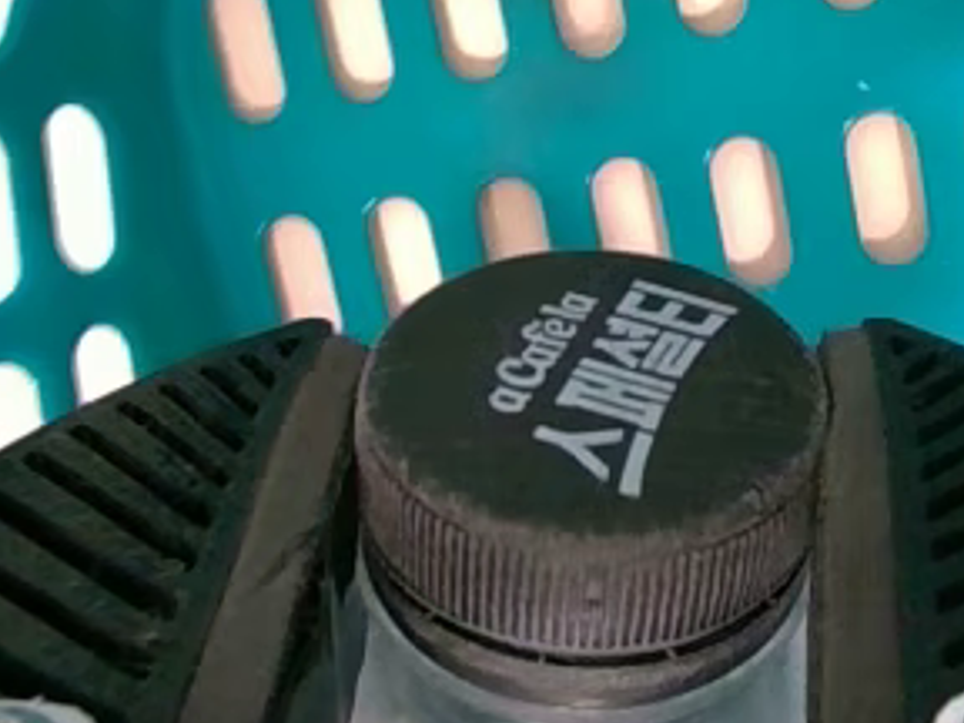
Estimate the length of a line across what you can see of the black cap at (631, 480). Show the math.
Real size: about 3.6 cm
Opposite edges: (359, 480), (811, 480)
Size in pixels = 811 - 359 = 452 px
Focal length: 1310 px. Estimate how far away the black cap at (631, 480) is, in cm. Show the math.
Depth = focal length * real size / size in pixels = 1310 * 3.6 / 452 = 10.4 cm
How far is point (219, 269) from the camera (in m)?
0.204
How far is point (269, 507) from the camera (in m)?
0.096
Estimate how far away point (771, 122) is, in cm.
19.2
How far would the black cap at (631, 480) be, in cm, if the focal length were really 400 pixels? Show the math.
Depth = focal length * real size / size in pixels = 400 * 3.6 / 452 = 3.2 cm
